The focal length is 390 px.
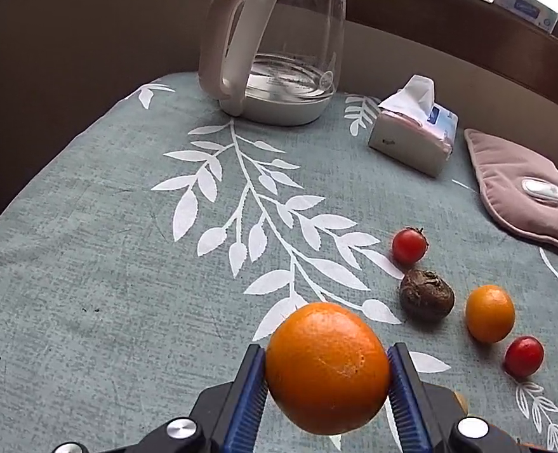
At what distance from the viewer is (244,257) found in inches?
10.57

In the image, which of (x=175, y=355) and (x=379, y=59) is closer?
(x=175, y=355)

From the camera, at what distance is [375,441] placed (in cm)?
18.2

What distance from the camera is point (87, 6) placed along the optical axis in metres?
0.56

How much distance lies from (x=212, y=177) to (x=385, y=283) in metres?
0.17

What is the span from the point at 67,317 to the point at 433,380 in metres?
0.23

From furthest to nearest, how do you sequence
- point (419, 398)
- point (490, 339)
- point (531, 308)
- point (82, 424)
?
point (531, 308)
point (490, 339)
point (82, 424)
point (419, 398)

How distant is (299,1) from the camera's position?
37.6 centimetres

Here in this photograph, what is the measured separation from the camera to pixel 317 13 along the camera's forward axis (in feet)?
1.29

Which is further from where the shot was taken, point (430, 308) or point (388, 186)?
point (388, 186)

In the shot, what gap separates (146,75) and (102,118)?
32.1 centimetres

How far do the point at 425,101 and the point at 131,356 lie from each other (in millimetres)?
443

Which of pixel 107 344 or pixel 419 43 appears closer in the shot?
pixel 107 344

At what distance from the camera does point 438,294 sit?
0.25 meters

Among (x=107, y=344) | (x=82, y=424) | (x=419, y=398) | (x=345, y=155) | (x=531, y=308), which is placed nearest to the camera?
(x=419, y=398)

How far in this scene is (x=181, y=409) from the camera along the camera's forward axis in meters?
0.18

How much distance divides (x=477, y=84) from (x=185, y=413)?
0.66 m

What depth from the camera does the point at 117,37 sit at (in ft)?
1.96

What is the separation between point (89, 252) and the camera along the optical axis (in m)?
0.24

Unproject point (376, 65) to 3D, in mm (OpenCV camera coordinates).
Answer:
(154, -270, 596)

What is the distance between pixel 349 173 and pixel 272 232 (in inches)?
4.80

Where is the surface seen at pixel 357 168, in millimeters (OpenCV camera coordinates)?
(78, -59, 386)

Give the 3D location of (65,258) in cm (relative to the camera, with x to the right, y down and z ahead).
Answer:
(-14.1, 1.8, 22.9)
